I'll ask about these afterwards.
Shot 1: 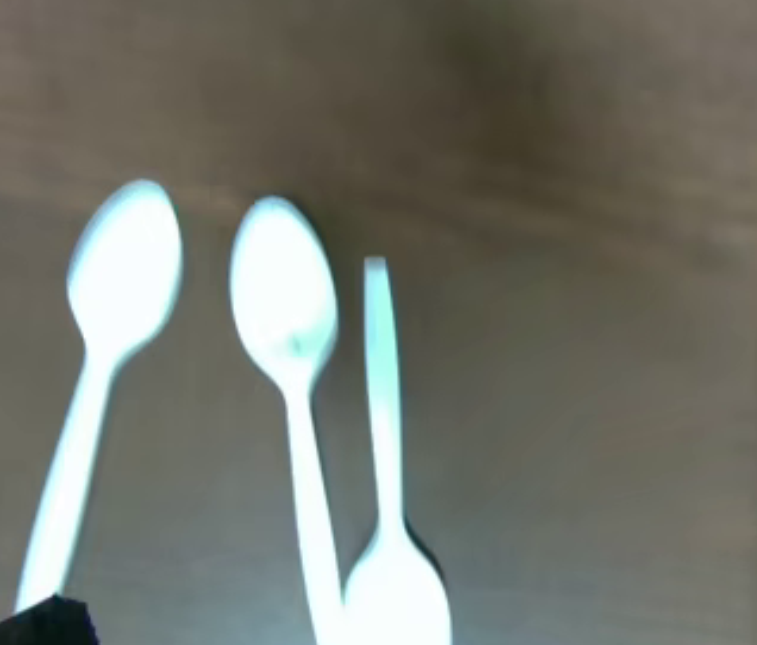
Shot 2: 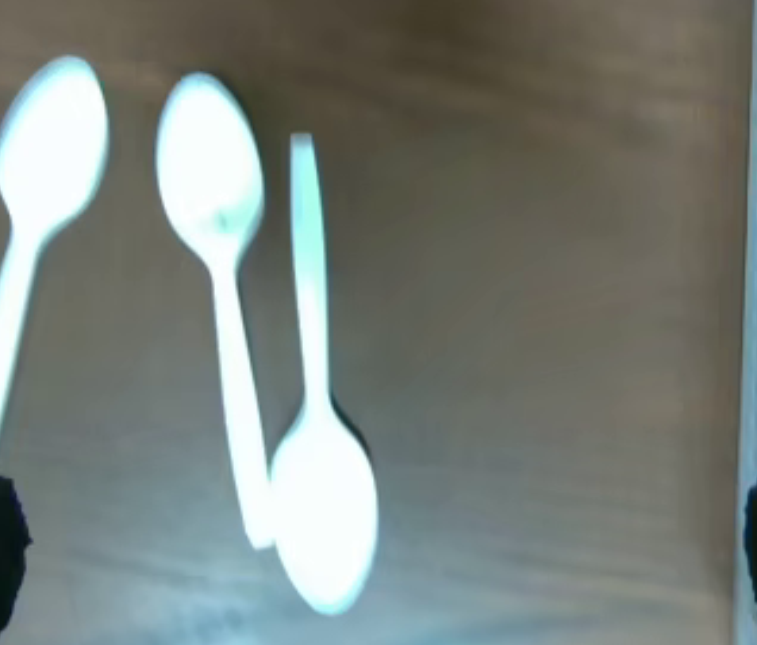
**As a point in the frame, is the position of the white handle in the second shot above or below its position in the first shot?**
above

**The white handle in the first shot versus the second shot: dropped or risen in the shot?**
dropped

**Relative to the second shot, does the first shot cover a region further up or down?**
up

